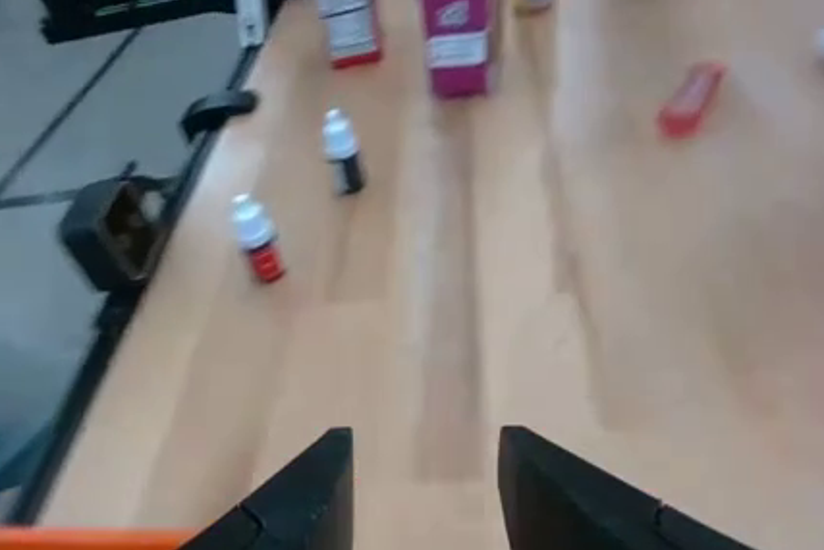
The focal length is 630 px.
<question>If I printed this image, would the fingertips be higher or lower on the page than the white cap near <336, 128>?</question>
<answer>lower</answer>
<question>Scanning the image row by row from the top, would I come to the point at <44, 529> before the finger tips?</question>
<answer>no</answer>
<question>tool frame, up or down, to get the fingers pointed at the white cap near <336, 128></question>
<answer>up</answer>
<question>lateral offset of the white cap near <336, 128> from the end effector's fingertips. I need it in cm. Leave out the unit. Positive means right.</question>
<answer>-2.6</answer>
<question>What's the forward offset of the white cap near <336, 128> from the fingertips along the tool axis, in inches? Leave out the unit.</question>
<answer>10.9</answer>
